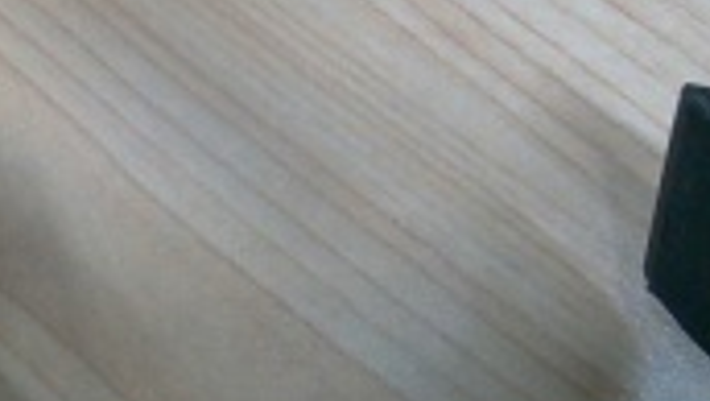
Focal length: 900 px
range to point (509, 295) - 11.2 centimeters
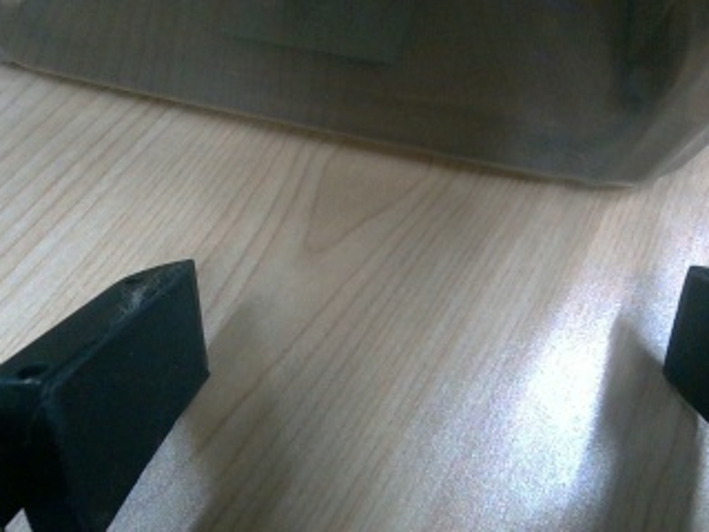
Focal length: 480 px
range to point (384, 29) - 7.8 centimeters
